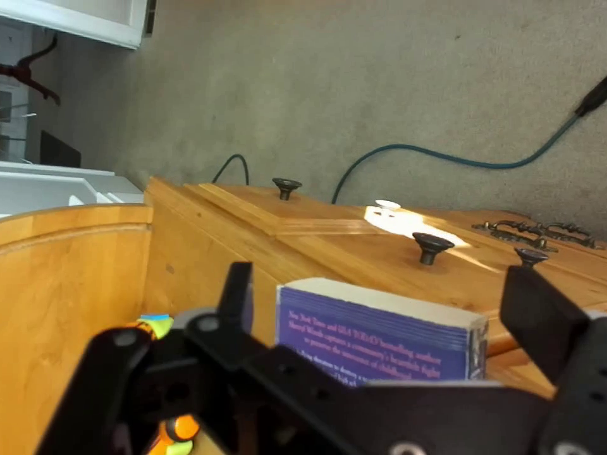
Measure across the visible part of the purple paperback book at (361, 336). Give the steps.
Actual size ≈ 10.1 cm
Edge pixels: (275, 317), (485, 365)
Size in the image = sqrt((485 - 275)^2 + (365 - 317)^2) = 215 px
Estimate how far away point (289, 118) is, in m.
1.550
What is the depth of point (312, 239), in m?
0.349
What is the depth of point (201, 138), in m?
2.075
